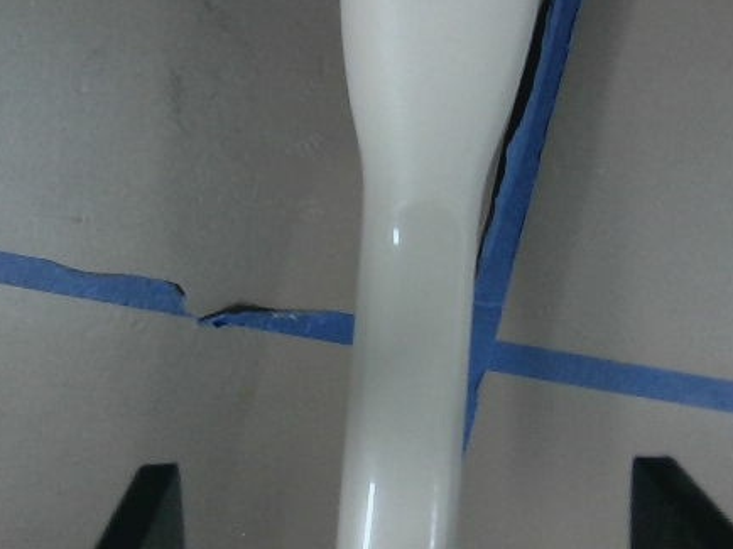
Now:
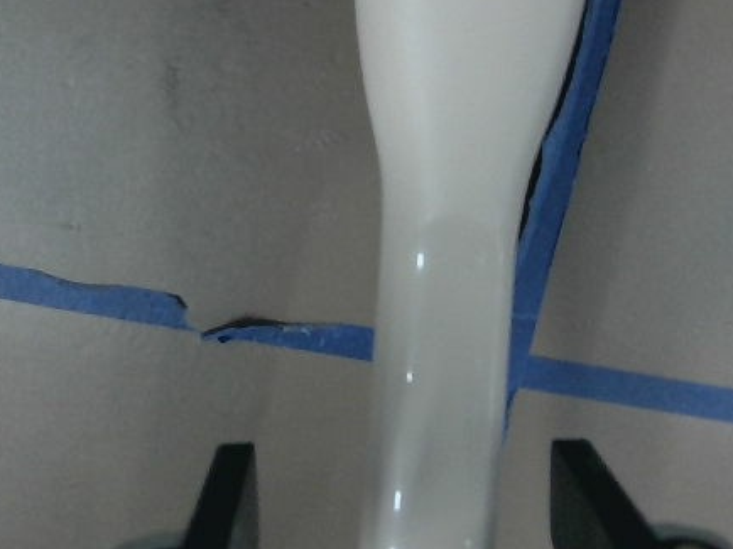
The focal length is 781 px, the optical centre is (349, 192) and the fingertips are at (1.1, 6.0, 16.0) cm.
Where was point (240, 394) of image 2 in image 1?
[232, 376]
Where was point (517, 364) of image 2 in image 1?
[485, 348]
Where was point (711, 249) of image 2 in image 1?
[656, 244]
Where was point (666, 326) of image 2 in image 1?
[617, 314]
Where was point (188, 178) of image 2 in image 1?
[188, 176]
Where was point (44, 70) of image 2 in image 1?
[60, 77]
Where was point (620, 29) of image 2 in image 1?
[573, 48]
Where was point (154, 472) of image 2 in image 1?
[151, 449]
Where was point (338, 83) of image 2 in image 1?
[326, 92]
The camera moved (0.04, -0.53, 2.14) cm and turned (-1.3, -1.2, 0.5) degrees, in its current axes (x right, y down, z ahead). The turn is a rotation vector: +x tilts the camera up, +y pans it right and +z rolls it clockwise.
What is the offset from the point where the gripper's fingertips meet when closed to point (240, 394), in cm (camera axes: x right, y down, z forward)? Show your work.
Match in image 1: (232, 376)
Lens distortion: small
Corrected for the turn = (232, 376) rotated by (1.3, 1.2, -0.5) degrees = (251, 358)
Parallax in y = 358 − 394 = -36 px
Pixels from centre = 358 − 192 = 166 px
Depth = (focal length × move down − pixels from centre × move ahead) / parallax = (781 × (-0.53) − 166 × 2.14) / (-36) = (-413.93 − 355.24) / (-36) = -769.17 / (-36) = 21.4 cm
Right of the camera = (x − centre x) × depth / focal length = (240 − 349) × 21.4 / 781 = -3.0 cm
Down from the camera = (y − centre y) × depth / focal length = (394 − 192) × 21.4 / 781 = 5.5 cm
Offset = (right, down, depth) − fingertips = (-3.0, 5.5, 21.4) − (1.1, 6.0, 16.0) = (-4.1, -0.5, 5.4) cm
Between the fingers? no
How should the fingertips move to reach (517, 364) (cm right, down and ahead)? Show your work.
Match in image 1: (485, 348)
Lens distortion: small
Corrected for the turn = (485, 348) rotated by (1.3, 1.2, -0.5) degrees = (503, 329)
Parallax in y = 329 − 364 = -35 px
Pixels from centre = 329 − 192 = 137 px
Depth = (focal length × move down − pixels from centre × move ahead) / parallax = (781 × (-0.53) − 137 × 2.14) / (-35) = (-413.93 − 293.18) / (-35) = -707.11 / (-35) = 20.2 cm
Right of the camera = (x − centre x) × depth / focal length = (517 − 349) × 20.2 / 781 = 4.3 cm
Down from the camera = (y − centre y) × depth / focal length = (364 − 192) × 20.2 / 781 = 4.4 cm
Offset = (right, down, depth) − fingertips = (4.3, 4.4, 20.2) − (1.1, 6.0, 16.0) = (3.2, -1.6, 4.2) cm
Between the fingers? no
